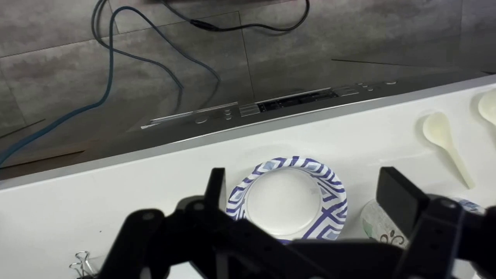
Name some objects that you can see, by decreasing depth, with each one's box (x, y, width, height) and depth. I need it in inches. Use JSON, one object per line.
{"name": "white bowl", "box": [226, 156, 122, 87], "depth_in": 14.8}
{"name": "blue patterned paper plate", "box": [226, 156, 122, 84], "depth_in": 14.5}
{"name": "white plastic spoon", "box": [423, 112, 52, 77], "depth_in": 14.3}

